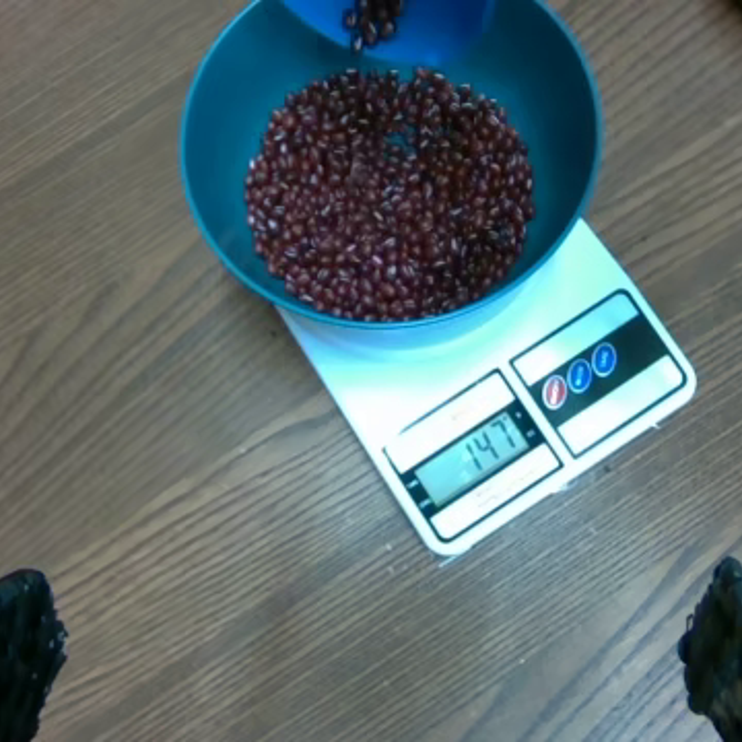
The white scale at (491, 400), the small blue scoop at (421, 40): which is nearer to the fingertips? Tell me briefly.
closer: the white scale
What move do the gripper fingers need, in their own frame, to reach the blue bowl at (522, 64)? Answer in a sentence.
I'd say 0.061 m right, 0.065 m up and 0.258 m forward.
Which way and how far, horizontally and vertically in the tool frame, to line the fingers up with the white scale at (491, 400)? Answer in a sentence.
In gripper coordinates, pointing the fingers straight at the white scale at (491, 400) calls for a shift of 0.050 m right and 0.080 m down.
